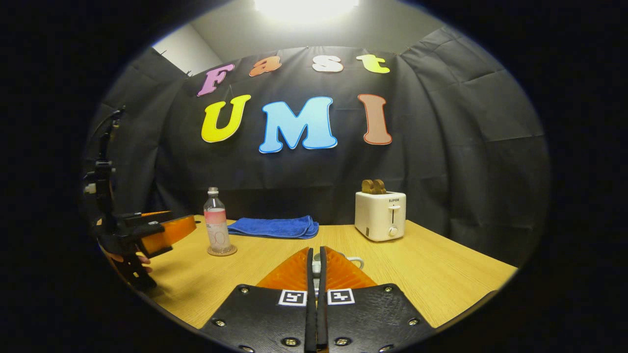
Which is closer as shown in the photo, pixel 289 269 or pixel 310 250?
pixel 289 269

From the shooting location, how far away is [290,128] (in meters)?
0.671

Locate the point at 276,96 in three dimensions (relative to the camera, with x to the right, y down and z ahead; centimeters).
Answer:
(-19.7, -49.1, 68.4)

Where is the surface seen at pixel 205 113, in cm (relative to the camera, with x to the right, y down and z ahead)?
(-64.3, -45.1, 66.7)

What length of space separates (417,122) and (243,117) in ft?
2.936

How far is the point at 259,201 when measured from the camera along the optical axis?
669 millimetres

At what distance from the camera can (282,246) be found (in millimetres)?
434

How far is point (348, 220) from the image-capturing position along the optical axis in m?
0.653

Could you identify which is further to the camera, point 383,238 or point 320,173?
point 320,173

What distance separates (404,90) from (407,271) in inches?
38.55

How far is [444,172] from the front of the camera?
0.519m

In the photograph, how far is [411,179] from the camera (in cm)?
64.3

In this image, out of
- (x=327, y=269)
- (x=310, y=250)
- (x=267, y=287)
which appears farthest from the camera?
(x=310, y=250)

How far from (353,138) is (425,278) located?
646 millimetres

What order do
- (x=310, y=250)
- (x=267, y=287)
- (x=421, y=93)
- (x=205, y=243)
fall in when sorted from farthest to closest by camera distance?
1. (x=421, y=93)
2. (x=205, y=243)
3. (x=310, y=250)
4. (x=267, y=287)

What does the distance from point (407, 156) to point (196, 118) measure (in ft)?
3.969

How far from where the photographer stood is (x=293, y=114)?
67.5cm

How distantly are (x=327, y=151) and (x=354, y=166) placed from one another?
0.140 meters

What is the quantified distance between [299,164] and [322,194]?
6.81 inches

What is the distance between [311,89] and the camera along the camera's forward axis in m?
0.683

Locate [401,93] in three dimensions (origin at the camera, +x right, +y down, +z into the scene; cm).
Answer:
(50.4, -57.0, 66.8)

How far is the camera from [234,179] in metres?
0.670

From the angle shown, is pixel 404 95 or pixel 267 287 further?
pixel 404 95
